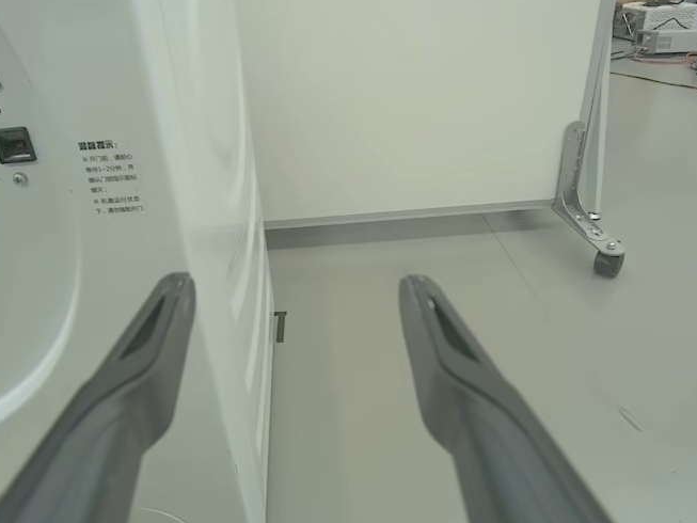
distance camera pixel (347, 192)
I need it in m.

0.974 metres.

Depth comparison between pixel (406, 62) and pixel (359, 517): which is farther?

Pixel (406, 62).

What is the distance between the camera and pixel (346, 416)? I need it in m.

0.702 metres.

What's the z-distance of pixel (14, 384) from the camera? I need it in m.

0.369 metres.

